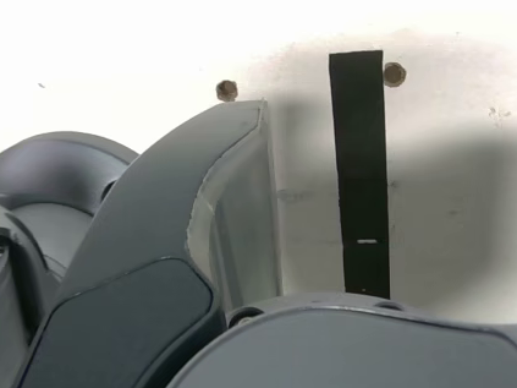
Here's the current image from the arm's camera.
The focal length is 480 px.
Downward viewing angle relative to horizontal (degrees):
64 degrees
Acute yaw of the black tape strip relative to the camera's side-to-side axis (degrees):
83 degrees
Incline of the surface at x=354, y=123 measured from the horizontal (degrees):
0 degrees
